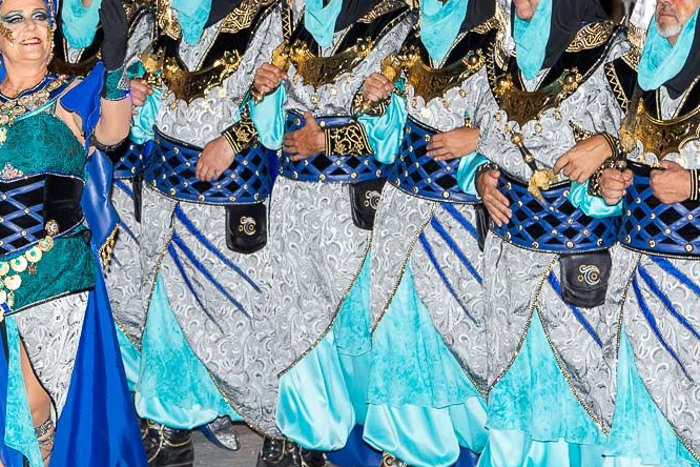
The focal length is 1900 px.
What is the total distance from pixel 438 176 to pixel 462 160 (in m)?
0.12

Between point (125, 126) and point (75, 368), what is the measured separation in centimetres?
83

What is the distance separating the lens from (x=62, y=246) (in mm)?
6158

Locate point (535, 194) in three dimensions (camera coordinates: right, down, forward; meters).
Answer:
(0.62, -0.13, 6.35)

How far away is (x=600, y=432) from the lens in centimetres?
645

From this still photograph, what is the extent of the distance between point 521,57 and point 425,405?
1.35 meters

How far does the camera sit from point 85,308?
6.31m

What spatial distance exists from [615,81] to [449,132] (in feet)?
2.32

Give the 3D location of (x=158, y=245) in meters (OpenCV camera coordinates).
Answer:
(-0.76, 0.05, 7.51)

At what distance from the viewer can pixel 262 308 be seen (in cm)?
743

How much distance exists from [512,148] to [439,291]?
2.24ft

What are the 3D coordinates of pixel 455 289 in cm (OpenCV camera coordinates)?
(38, 20, 686)

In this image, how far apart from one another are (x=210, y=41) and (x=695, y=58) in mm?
2095

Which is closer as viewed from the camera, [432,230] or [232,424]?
[432,230]

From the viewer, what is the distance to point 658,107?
613 cm

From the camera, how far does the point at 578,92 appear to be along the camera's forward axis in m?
6.34

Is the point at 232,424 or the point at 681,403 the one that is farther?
the point at 232,424

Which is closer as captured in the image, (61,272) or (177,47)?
(61,272)

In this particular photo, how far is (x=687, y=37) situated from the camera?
609 cm

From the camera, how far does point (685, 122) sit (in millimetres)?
6048

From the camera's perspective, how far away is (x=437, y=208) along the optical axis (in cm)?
687
